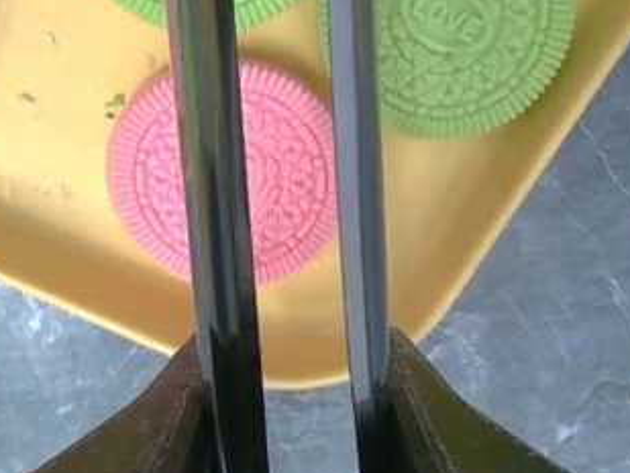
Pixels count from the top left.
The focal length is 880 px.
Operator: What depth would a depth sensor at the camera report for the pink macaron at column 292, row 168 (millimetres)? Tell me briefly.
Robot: About 160 mm from the camera.
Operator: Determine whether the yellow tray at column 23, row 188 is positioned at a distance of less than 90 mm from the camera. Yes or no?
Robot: No
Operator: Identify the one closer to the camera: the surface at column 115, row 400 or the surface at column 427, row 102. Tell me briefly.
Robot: Should be the surface at column 427, row 102.
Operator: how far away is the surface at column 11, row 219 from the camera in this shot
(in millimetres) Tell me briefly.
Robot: The camera is 168 mm from the surface at column 11, row 219.
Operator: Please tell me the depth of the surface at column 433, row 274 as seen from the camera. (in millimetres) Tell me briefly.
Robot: Roughly 170 mm from the viewpoint.
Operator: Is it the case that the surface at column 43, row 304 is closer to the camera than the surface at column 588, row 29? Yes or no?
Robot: No
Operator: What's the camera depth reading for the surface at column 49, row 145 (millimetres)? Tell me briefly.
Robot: Somewhere near 165 mm.
